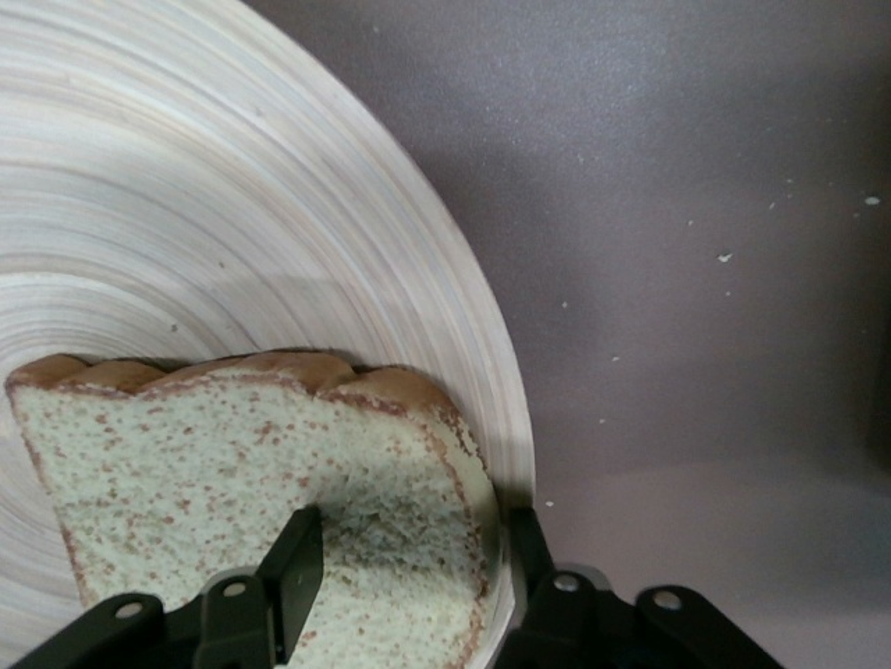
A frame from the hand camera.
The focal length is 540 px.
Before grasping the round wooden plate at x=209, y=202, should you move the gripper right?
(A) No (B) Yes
A
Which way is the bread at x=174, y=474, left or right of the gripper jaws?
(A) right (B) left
B
